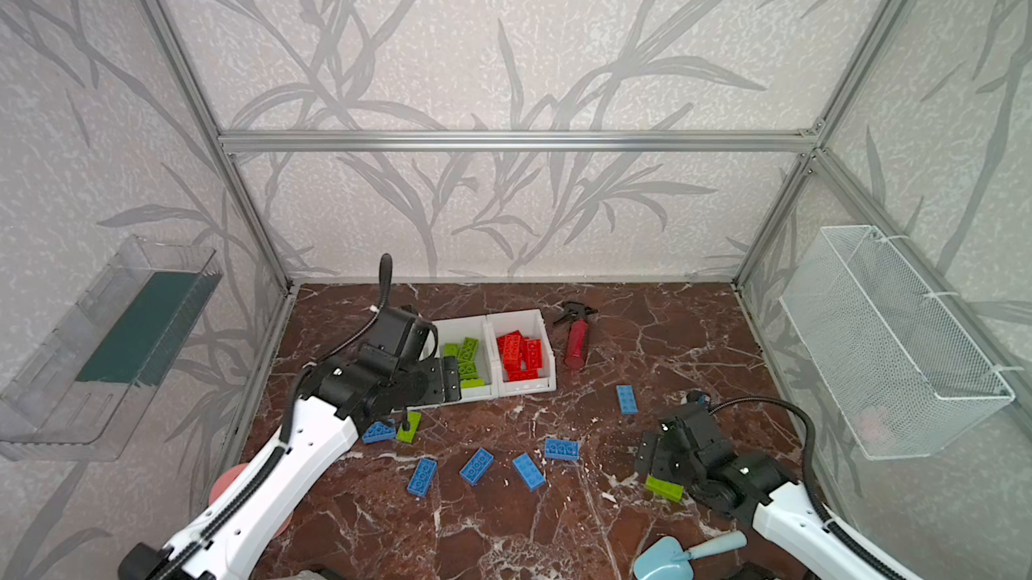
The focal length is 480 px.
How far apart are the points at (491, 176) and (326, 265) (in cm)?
49.4
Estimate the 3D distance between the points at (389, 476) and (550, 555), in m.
0.324
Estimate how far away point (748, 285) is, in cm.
124.6
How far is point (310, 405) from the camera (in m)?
0.494
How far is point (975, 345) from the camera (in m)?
0.641
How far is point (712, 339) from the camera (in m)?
1.117
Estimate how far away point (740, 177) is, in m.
1.052
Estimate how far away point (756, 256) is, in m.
1.186
